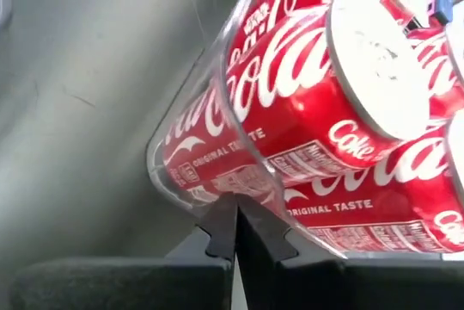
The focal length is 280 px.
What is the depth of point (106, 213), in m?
0.159
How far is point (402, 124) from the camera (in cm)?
9.3
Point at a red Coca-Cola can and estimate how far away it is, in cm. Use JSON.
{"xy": [399, 207], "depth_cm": 11.4}
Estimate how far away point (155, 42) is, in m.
0.204
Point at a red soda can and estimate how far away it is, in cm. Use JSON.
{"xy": [326, 83], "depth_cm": 8.3}
